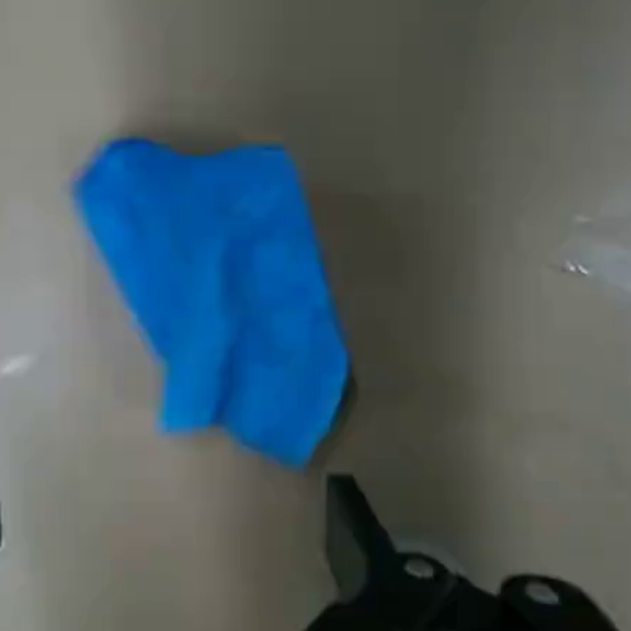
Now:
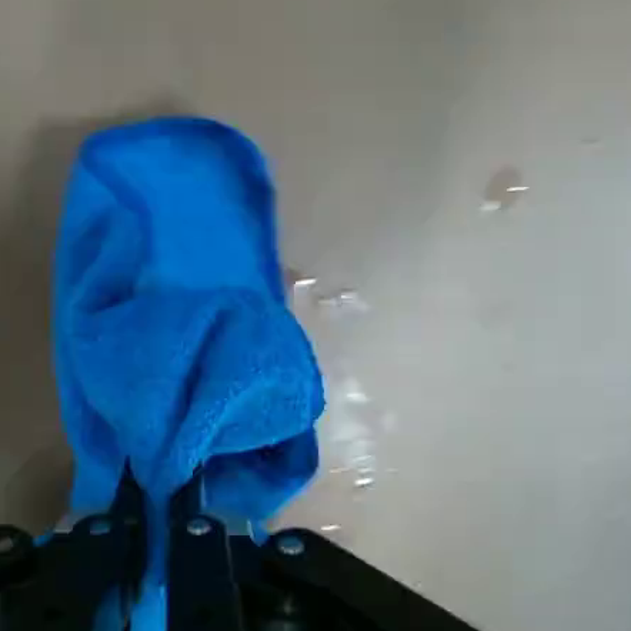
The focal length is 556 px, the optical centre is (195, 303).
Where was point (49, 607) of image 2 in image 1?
on the gripper
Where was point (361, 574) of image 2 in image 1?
on the gripper
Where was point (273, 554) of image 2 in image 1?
on the gripper
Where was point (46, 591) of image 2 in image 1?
on the gripper
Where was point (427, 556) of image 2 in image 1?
out of view
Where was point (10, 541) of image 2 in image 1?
on the gripper
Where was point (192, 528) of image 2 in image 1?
on the gripper
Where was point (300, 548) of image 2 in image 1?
on the gripper
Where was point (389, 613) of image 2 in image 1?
on the gripper
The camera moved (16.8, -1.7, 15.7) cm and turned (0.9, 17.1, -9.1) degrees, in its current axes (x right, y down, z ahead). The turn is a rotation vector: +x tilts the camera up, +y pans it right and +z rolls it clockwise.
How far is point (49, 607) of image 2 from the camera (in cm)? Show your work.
Same point in image 1: it moves with the camera, so can't triangulate
Estimated depth: about 7.8 cm
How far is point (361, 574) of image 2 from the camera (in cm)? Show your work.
Same point in image 1: it moves with the camera, so can't triangulate
Estimated depth: about 9.3 cm
